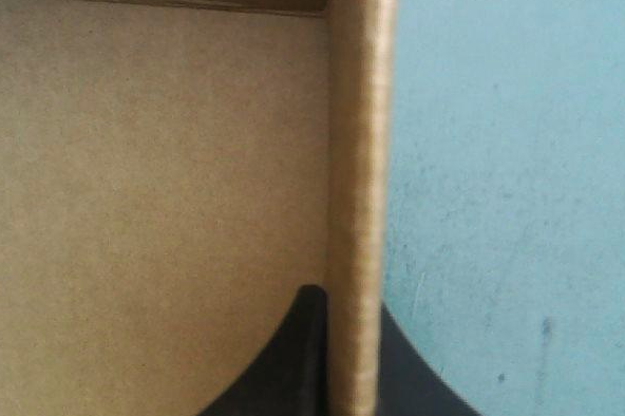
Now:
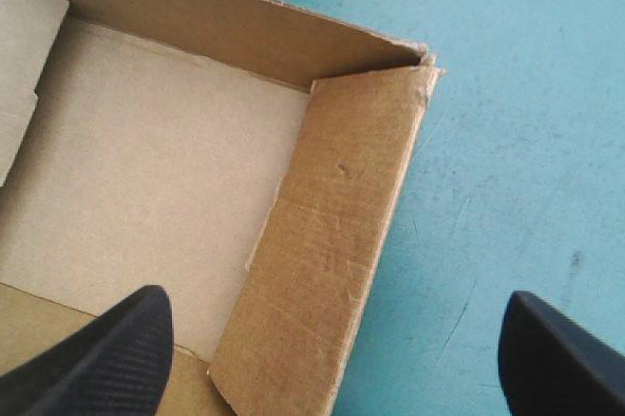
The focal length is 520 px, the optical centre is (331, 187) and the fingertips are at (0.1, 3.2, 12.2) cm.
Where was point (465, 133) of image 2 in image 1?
[411, 202]
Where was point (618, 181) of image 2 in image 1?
[577, 237]
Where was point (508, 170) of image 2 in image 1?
[461, 237]
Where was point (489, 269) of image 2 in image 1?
[456, 349]
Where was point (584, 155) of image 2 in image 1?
[538, 214]
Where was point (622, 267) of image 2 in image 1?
[596, 330]
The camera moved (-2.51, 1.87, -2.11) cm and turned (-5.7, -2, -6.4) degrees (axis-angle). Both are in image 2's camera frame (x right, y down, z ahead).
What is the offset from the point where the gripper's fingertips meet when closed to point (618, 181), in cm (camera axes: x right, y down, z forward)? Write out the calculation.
Match in image 1: (577, 237)
Lens distortion: small
Without the rotation = (577, 237) rotated by (5.7, 2, 6.4) degrees = (593, 214)
Parallax in y = 214 - 181 = 33 px
Pixels from centre = 214 - 187 = 27 px
Depth = (focal length · move down - pixels from centre · move ahead) / parallax = (520 · 1.87 - 27 · (-2.11)) / 33 = (972.4 - (-56.97)) / 33 = 1029.37 / 33 = 31.2 cm
Right of the camera ≈ 17.0 cm
Down from the camera ≈ -0.4 cm
From the fingertips = (right, down, depth) - fingertips = (17.0, -0.4, 31.2) - (0.1, 3.2, 12.2) = (16.9, -3.6, 19.0) cm
Would the fingertips close on that exact spot? no
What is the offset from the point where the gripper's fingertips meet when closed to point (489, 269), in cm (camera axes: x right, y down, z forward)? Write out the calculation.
Match in image 1: (456, 349)
Lens distortion: small
Without the rotation = (456, 349) rotated by (5.7, 2, 6.4) degrees = (456, 309)
Parallax in y = 309 - 269 = 40 px
Pixels from centre = 309 - 187 = 122 px
Depth = (focal length · move down - pixels from centre · move ahead) / parallax = (520 · 1.87 - 122 · (-2.11)) / 40 = (972.4 - (-257.42)) / 40 = 1229.82 / 40 = 30.7 cm
Right of the camera = (x - centre x) · depth / focal length = (489 - 331) · 30.7 / 520 = 9.3 cm
Down from the camera = (y - centre y) · depth / focal length = (269 - 187) · 30.7 / 520 = 4.8 cm
From the fingertips = (right, down, depth) - fingertips = (9.3, 4.8, 30.7) - (0.1, 3.2, 12.2) = (9.2, 1.6, 18.5) cm
Would the fingertips close on that exact spot? no
